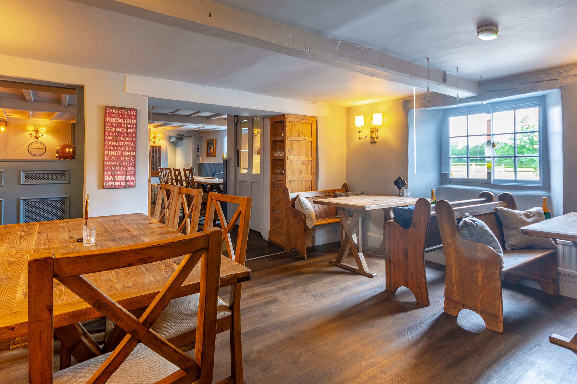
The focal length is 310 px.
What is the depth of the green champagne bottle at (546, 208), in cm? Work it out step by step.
Opposite edges: (543, 197), (548, 219)
True span ≈ 22.9 cm
Span in pixels = √((548 − 543)² + (219 − 197)²) = 23 px
Distance from the camera = focal length × true span ÷ span in pixels = 310 × 22.9 ÷ 23 = 308.7 cm
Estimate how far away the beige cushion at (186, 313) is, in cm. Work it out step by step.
Opposite edges: (151, 328), (222, 300)
True span ≈ 35.7 cm
Span in pixels = √((222 − 151)² + (328 − 300)²) = 76 px
Distance from the camera = focal length × true span ÷ span in pixels = 310 × 35.7 ÷ 76 = 145.6 cm
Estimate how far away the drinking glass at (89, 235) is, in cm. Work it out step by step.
Opposite edges: (89, 225), (89, 245)
True span ≈ 10.6 cm
Span in pixels = 245 − 225 = 20 px
Distance from the camera = focal length × true span ÷ span in pixels = 310 × 10.6 ÷ 20 = 164.3 cm
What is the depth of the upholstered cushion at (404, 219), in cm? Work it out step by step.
Opposite edges: (391, 211), (413, 211)
True span ≈ 21.1 cm
Span in pixels = 413 − 391 = 22 px
Distance from the camera = focal length × true span ÷ span in pixels = 310 × 21.1 ÷ 22 = 297.3 cm
